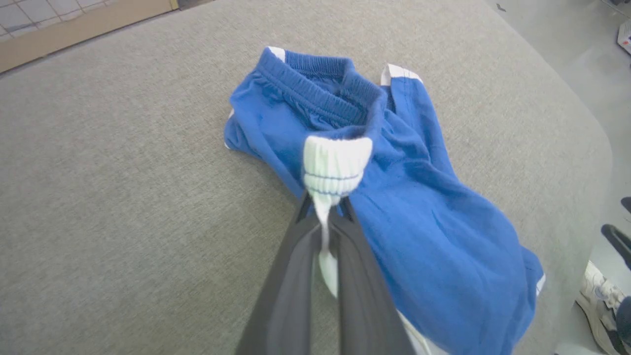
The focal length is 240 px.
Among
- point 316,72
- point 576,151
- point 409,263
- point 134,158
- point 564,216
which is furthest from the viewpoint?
point 576,151

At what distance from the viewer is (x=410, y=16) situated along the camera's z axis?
307 millimetres

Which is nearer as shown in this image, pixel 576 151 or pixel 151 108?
pixel 151 108

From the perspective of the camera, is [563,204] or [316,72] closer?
[316,72]

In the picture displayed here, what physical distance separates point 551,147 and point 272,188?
0.347m

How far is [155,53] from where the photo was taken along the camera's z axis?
0.193 m

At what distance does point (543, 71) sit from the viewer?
1.168ft

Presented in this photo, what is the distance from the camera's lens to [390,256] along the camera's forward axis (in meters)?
0.124

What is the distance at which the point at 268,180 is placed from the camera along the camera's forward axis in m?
0.171

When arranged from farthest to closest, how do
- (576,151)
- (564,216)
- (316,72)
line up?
(576,151) → (564,216) → (316,72)

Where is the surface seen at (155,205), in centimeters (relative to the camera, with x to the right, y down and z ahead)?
(-9.9, 2.4, 14.7)

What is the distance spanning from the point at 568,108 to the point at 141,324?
54.2 cm

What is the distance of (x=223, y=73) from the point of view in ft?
0.655

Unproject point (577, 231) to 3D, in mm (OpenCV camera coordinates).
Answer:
(287, 72, 244)

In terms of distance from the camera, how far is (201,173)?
162mm

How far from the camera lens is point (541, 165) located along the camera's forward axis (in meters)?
0.266

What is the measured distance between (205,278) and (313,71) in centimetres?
16.2

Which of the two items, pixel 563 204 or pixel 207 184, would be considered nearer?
pixel 207 184

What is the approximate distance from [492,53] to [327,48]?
260mm

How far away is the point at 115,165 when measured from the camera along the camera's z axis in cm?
15.1

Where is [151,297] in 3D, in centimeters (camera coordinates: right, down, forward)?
(-9.1, 7.3, 12.9)

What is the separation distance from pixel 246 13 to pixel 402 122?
0.621ft

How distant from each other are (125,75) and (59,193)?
0.097m
